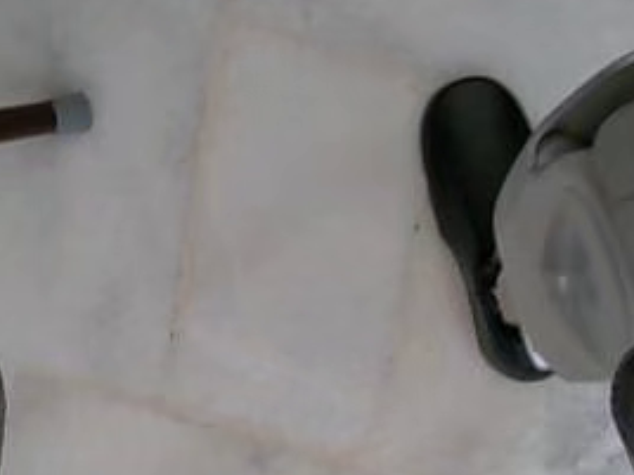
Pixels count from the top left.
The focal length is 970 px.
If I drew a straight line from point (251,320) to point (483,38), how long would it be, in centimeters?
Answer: Roughly 22.5 cm.
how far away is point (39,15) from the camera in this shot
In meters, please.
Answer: Around 0.612 m.
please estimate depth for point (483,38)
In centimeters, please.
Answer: Estimated at 60.7 cm.
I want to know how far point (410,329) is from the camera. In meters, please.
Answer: The depth is 0.625 m.
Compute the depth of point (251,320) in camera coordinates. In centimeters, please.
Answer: 62.7 cm, roughly.
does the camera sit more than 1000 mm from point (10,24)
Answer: no
